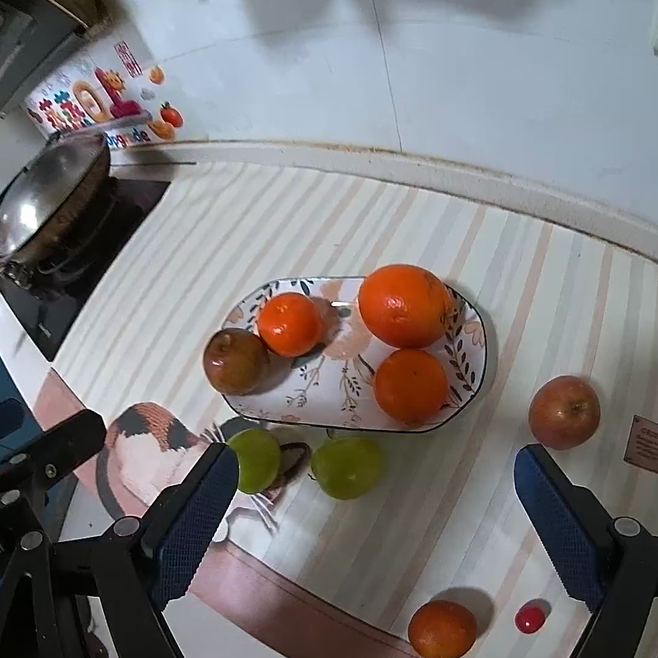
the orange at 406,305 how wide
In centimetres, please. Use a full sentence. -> To grasp the orange at 406,305, the gripper must open about 7.8 centimetres.
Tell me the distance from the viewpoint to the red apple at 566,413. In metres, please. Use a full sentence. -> The estimated depth of the red apple at 566,413 from the camera is 0.265 metres.
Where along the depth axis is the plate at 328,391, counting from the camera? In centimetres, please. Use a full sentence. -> Relative to the camera, the plate at 328,391 sits at a depth of 36.2 centimetres.
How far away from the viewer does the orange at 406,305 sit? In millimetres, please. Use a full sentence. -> The orange at 406,305 appears at a camera distance of 308 millimetres.
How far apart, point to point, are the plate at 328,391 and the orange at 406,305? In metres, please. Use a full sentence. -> Measured in 3D, the distance from the plate at 328,391 to the orange at 406,305 is 0.118 metres.
